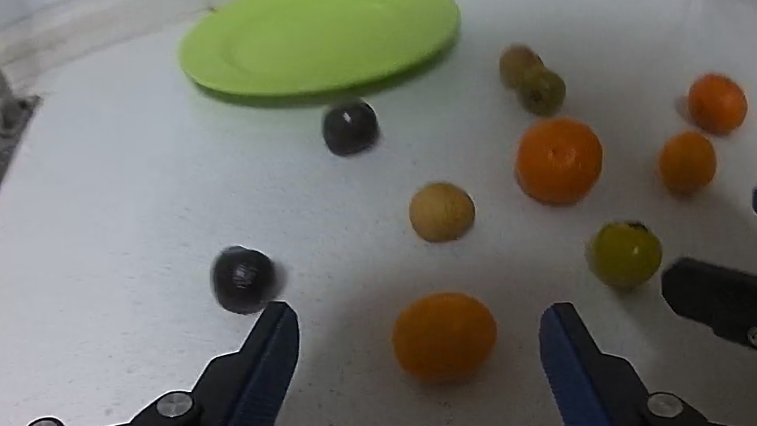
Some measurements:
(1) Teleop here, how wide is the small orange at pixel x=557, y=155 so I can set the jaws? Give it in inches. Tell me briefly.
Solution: About 1.6 inches.
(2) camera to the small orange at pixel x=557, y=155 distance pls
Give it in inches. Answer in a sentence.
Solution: The camera is 8.2 inches from the small orange at pixel x=557, y=155.
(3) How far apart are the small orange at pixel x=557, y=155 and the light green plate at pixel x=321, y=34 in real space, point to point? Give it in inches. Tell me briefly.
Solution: Around 9.4 inches.
